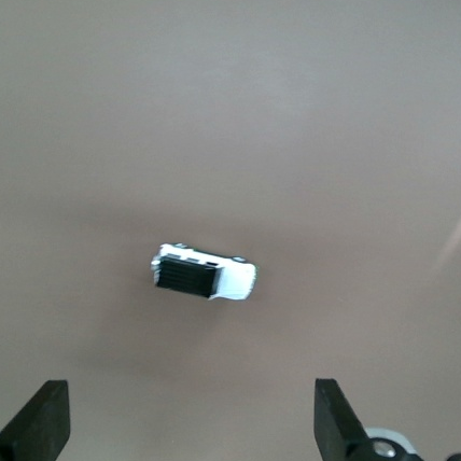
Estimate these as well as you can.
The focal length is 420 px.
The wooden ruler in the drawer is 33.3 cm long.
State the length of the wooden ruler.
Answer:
The wooden ruler is 33.3 cm long.
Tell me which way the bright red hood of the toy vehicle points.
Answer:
The hood is white, pointing right.
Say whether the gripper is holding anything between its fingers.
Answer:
No, the gripper isn't holding anything.
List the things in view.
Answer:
A toy vehicle, two dark gripper fingers, and a plain surface.
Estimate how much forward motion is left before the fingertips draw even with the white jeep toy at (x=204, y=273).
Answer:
Estimated 356 mm.
